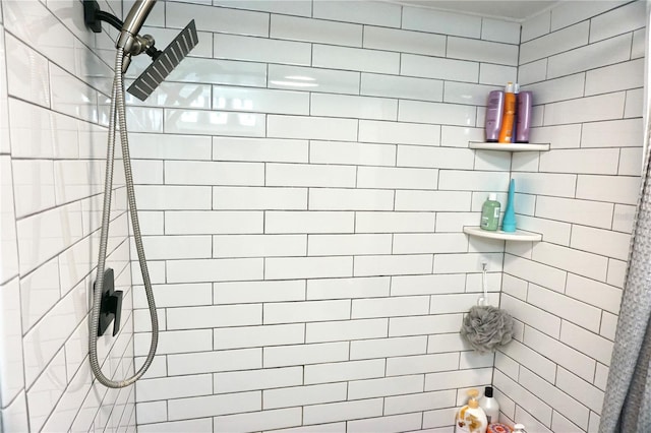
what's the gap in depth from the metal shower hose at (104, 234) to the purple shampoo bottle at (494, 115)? 0.60 meters
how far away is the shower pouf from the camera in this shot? 1.74 meters
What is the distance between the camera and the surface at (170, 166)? 1.53 meters
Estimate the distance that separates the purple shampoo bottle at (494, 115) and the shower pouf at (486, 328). 0.73 meters
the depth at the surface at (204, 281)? 1.60 meters
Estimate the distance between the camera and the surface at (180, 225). 1.56 meters
